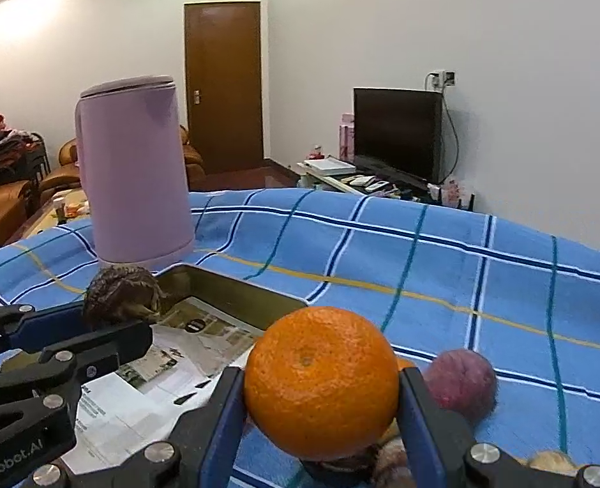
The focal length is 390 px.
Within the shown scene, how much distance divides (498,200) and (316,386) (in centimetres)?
171.0

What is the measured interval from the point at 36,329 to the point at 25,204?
3.451 m

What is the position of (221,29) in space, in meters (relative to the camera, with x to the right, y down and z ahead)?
(-0.901, -2.444, 3.913)

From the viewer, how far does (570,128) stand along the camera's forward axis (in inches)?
45.11

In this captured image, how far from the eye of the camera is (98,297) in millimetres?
153

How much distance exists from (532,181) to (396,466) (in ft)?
5.044

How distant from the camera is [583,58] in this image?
1.012 metres

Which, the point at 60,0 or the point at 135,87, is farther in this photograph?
the point at 60,0

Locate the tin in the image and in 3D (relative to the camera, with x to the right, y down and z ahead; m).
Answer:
(238, 295), at (-0.052, 0.043, 0.324)

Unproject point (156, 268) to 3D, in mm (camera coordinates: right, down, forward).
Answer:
(-176, 28, 456)

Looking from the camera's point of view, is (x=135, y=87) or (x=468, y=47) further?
(x=468, y=47)

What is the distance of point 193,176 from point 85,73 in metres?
1.847

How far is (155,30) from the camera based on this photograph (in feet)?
12.013

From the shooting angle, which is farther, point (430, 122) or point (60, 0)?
point (60, 0)

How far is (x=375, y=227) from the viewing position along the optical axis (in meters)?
0.439

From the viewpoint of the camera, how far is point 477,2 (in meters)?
1.396

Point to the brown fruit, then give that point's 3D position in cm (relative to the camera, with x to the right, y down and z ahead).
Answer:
[120,293], at (-7.8, 2.0, 15.7)

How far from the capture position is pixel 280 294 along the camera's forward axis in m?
0.295

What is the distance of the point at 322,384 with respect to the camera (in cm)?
9.6
